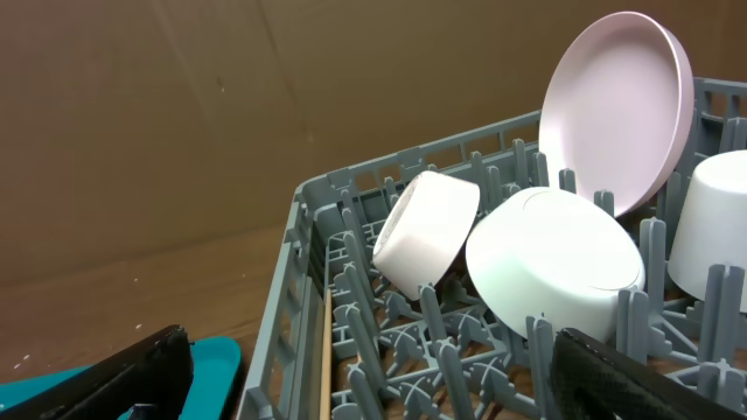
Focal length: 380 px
Tell me the width of the bowl in the real world. Give it in centimetres. Digits only.
Answer:
9.9
Estimate depth: the bowl. Give it in centimetres. Digits only.
Answer:
23.4
